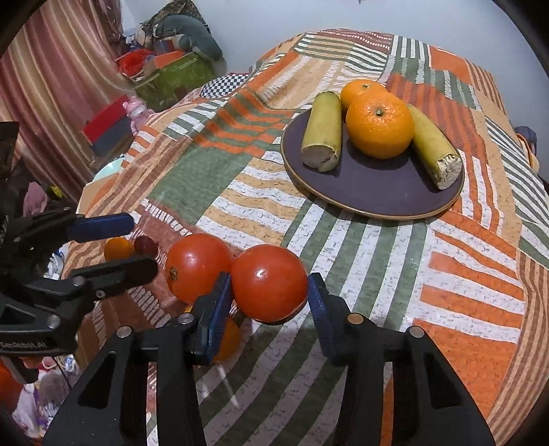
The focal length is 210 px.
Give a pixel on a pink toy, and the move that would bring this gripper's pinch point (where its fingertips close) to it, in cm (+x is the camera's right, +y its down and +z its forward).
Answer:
[137,110], offset (-54.7, -52.6, 53.2)

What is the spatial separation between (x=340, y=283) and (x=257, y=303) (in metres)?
0.056

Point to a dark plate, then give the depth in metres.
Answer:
[377,192], 0.158 metres

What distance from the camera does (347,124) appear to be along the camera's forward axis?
0.170 meters

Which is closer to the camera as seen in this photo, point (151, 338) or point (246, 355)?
point (151, 338)

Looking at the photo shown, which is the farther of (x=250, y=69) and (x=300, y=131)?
(x=250, y=69)

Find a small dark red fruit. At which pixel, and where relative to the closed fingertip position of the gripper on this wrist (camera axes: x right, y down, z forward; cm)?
[146,244], offset (-11.2, -2.2, 4.1)

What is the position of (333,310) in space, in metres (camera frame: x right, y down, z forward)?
(0.028, 0.036, 0.084)

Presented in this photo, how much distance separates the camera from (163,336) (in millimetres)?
64

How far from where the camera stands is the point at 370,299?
4.63 inches

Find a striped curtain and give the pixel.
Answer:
(51, 103)

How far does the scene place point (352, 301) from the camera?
12.0cm

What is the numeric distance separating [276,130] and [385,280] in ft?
0.675

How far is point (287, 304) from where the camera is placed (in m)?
0.108

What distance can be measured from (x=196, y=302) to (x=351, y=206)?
0.119 meters

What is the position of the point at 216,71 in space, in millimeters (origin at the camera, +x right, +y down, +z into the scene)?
(-403, -1210, 1288)

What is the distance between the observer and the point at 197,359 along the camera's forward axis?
6.2 centimetres

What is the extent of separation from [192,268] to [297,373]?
0.288 ft

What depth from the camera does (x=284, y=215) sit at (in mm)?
171

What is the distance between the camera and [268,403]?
0.292 ft
